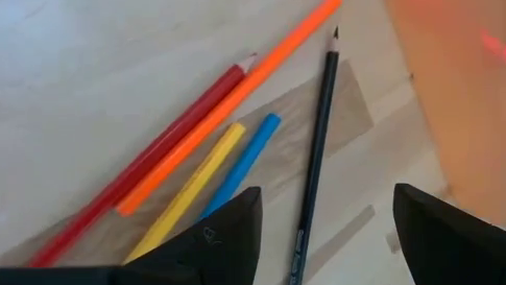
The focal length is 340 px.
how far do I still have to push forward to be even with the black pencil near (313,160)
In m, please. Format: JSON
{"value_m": 0.079}
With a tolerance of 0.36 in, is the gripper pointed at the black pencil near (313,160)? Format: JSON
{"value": false}
